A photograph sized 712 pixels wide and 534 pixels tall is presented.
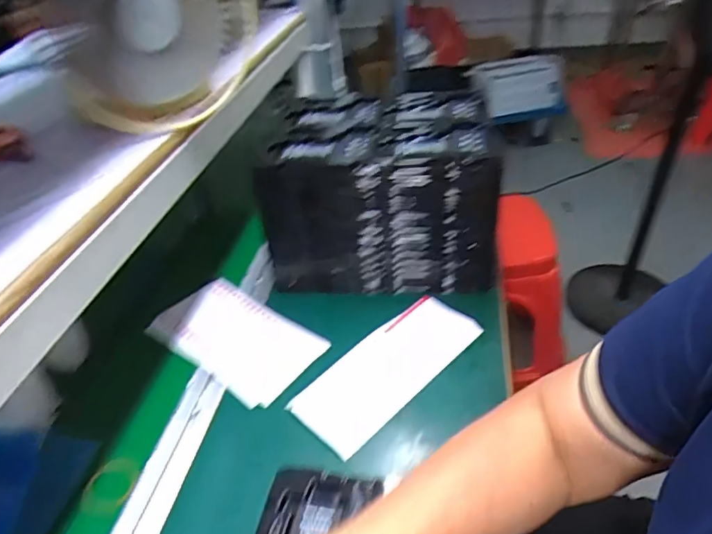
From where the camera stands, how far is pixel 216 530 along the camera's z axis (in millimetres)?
456

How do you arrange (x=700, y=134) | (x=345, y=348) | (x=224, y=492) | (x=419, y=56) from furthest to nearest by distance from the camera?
1. (x=419, y=56)
2. (x=700, y=134)
3. (x=345, y=348)
4. (x=224, y=492)

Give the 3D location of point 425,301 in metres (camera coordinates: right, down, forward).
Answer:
(0.084, 0.041, 0.607)

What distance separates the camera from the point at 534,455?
1.131 ft

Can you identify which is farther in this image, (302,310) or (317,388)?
(302,310)

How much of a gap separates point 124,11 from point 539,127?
7.029ft

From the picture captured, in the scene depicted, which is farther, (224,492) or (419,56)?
(419,56)

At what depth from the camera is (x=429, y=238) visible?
1.925ft

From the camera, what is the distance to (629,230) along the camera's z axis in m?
1.930

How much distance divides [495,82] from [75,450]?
214.3cm

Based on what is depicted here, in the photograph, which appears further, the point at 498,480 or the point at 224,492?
the point at 224,492

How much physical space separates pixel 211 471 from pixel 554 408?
0.313m

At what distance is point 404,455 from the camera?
466 millimetres

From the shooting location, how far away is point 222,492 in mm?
467

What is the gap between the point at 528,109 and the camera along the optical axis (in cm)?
224.6

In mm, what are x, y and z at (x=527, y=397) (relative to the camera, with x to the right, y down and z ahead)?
(133, 101, 384)

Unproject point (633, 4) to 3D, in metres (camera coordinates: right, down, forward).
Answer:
(1.286, -1.217, 2.280)

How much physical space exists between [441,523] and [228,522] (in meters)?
0.224

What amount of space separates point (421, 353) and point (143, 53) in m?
0.418

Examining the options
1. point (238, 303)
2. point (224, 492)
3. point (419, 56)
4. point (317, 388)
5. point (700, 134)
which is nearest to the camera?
point (224, 492)

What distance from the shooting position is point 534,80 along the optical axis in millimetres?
2349

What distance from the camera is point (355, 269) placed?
62.6 centimetres

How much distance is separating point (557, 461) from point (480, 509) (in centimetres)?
6.3
